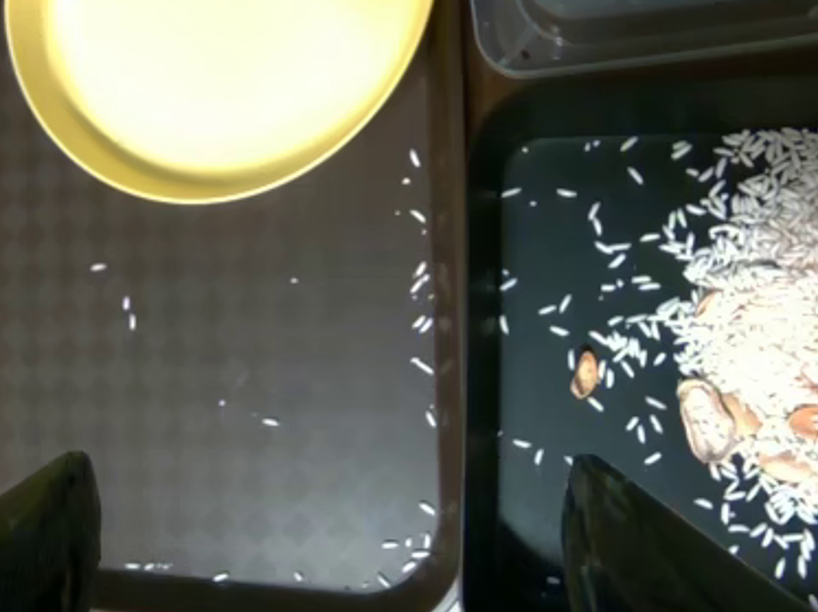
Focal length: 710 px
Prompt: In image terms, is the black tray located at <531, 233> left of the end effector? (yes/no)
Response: no

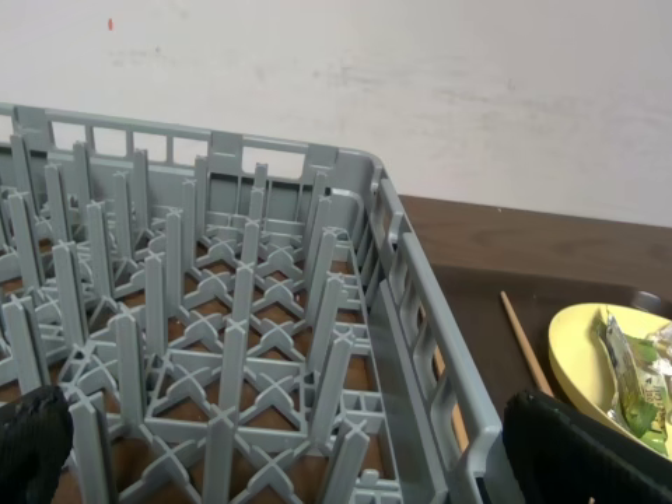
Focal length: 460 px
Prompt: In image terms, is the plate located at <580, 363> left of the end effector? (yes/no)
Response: no

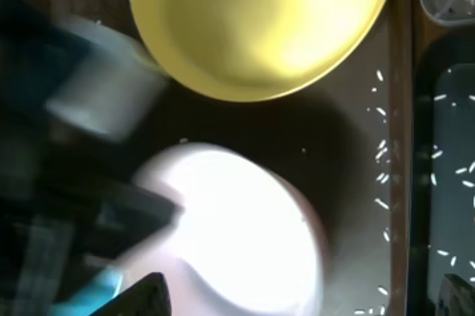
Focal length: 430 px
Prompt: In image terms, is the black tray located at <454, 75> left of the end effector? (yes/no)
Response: no

